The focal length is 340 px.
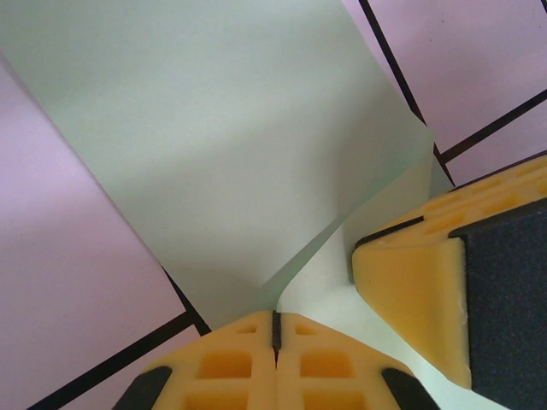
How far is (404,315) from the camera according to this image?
84 millimetres

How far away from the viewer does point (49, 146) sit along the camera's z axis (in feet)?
0.270

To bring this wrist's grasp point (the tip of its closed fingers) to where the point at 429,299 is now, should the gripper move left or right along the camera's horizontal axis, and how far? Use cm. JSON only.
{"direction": "right", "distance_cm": 3.4}

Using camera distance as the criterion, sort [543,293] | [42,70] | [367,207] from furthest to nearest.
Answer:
1. [367,207]
2. [42,70]
3. [543,293]

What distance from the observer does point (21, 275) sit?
0.255 feet

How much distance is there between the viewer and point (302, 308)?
0.330 ft

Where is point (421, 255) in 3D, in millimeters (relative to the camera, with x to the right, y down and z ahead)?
(33, 11, 75)

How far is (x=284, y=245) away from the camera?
10.1 centimetres

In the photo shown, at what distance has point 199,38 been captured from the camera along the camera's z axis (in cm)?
9.8

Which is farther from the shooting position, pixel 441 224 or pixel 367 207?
pixel 367 207

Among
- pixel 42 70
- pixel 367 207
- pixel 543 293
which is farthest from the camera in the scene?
pixel 367 207

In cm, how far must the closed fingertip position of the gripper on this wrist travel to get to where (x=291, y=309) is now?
0.8

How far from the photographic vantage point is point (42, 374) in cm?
7.7

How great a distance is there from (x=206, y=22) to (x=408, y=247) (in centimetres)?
8.4

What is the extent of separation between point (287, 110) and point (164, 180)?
0.043 meters

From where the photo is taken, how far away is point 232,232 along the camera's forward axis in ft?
0.314

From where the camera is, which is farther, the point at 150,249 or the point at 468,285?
the point at 150,249

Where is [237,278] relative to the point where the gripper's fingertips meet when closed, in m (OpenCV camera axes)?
(-0.011, -0.014, 0.001)

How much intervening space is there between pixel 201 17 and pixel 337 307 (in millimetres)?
96

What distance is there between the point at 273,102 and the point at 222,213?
0.123ft

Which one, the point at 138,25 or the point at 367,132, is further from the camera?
the point at 367,132

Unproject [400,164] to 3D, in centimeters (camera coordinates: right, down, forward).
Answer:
(4.5, -1.5, 11.8)

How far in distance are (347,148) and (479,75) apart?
74 mm

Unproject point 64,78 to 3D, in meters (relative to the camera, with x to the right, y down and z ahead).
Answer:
(-0.053, -0.033, 0.085)

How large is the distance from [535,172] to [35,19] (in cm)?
13.1

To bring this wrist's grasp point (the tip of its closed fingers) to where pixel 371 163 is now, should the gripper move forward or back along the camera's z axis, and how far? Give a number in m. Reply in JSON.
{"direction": "forward", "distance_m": 0.020}

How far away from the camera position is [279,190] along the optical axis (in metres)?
0.102
